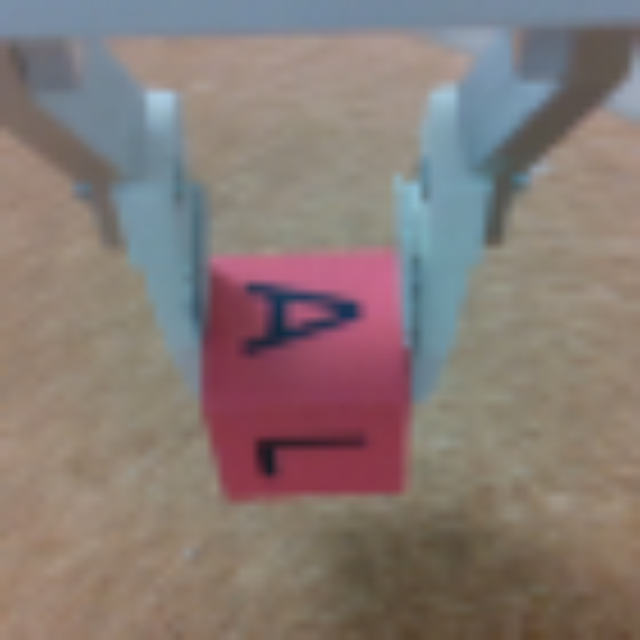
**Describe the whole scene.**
Two pale grey gripper fingers reach in from the top of the picture and hold a pinkish-red block between them. Two sides of the block are visible, marked with the dark letters A and L turned sideways. Behind it is a blurry, mottled brown surface, with a paler grey area near the top right corner.

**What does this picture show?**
A pale grey two-fingered gripper is holding a pinkish-red block with dark letters on it above a blurry brown surface.

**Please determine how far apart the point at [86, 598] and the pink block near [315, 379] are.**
4.1 in

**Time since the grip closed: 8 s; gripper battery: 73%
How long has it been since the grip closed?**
It has been 8 seconds since the grip closed.

